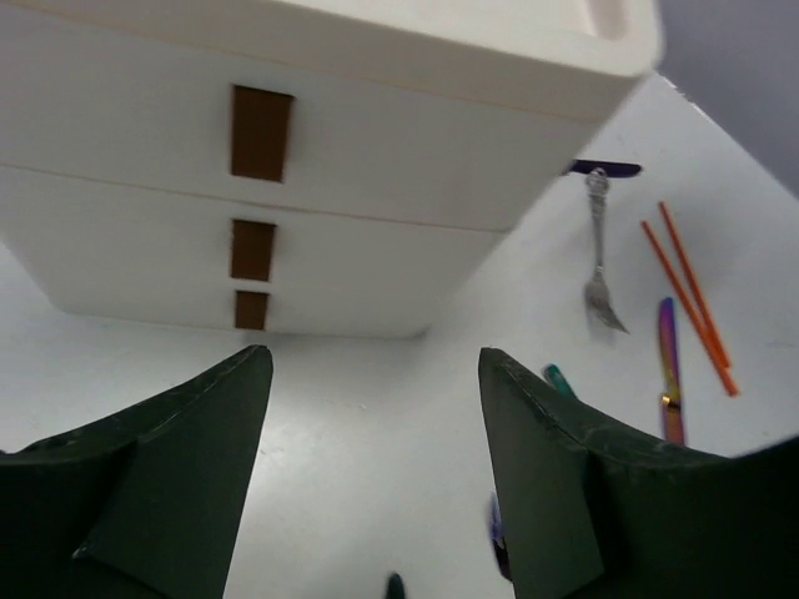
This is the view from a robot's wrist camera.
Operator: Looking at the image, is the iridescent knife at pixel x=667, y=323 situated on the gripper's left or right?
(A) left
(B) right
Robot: B
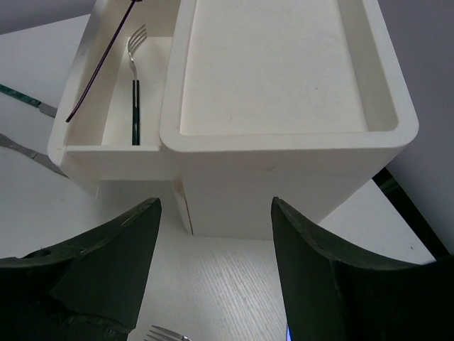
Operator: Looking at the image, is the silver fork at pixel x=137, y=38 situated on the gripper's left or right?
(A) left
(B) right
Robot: A
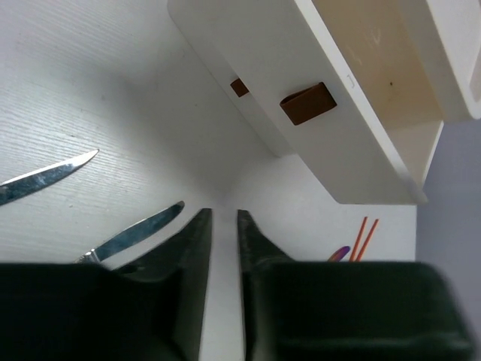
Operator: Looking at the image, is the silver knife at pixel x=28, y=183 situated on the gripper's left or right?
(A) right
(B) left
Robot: B
